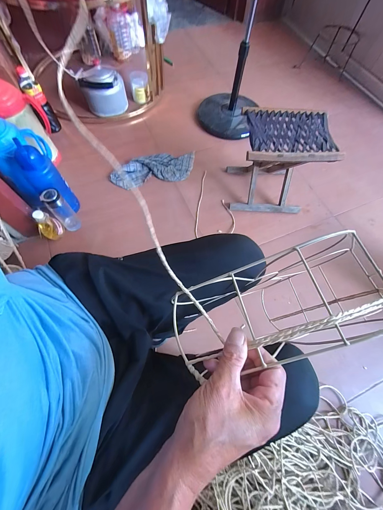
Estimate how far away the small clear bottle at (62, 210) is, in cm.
84.4
